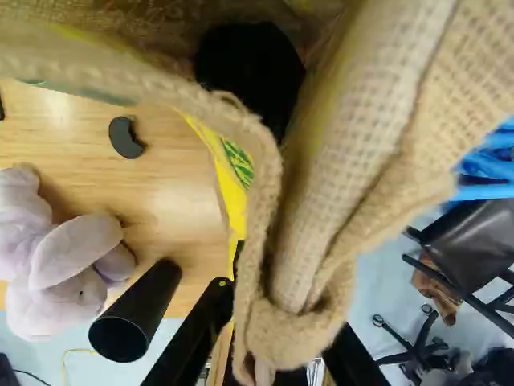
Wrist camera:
Comparing how far the black cylindrical cup and the lavender plush toy are from the camera, the farther is the black cylindrical cup.
In reality, the black cylindrical cup is 7.8 cm wide.
